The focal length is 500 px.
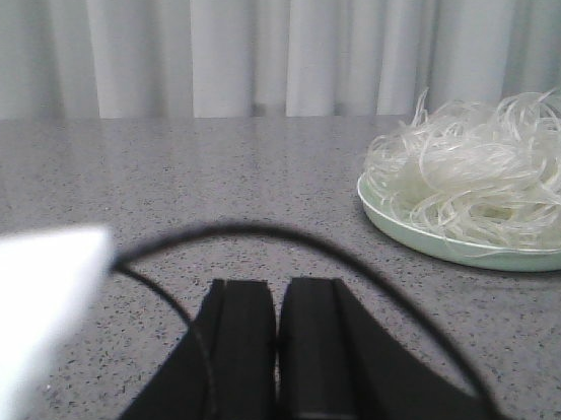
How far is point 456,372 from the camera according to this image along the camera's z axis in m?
0.23

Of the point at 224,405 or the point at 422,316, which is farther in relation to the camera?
the point at 422,316

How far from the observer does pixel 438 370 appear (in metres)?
0.23

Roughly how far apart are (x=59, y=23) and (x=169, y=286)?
0.58 m

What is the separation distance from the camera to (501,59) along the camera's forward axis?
2.239ft

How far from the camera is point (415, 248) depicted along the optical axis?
0.33 m

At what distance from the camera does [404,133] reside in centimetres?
36.5

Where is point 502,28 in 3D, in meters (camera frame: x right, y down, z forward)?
(0.296, -0.242, 0.666)

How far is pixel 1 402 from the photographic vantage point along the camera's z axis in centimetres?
15.1

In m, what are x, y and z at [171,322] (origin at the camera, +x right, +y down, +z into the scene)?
(-0.057, 0.059, 0.264)

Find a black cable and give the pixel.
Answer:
[255, 231]

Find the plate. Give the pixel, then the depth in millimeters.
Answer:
(428, 237), 311 millimeters

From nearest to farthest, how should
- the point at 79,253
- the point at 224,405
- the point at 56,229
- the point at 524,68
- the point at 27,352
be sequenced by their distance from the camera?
the point at 224,405, the point at 27,352, the point at 79,253, the point at 56,229, the point at 524,68

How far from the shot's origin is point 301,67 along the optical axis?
67.8cm

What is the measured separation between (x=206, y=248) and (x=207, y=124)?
364 mm

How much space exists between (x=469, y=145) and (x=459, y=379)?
0.16 m

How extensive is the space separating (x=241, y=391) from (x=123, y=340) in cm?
19.1

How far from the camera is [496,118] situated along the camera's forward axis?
33.5cm

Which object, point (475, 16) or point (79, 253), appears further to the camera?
point (475, 16)
